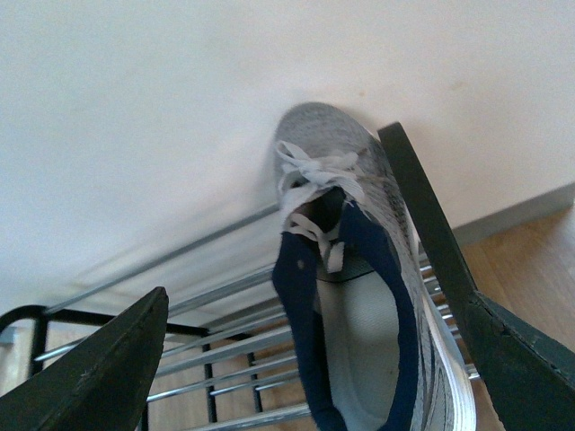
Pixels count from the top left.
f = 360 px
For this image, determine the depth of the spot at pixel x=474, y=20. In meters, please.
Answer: 0.269 meters.
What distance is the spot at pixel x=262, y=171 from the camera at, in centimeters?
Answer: 35.9 centimeters.
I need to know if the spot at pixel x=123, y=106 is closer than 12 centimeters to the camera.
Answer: No.
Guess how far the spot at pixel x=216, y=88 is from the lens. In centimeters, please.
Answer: 26.9 centimeters.
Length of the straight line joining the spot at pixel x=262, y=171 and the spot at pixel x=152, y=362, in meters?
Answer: 0.283 meters.
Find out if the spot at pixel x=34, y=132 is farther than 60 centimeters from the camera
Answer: No.
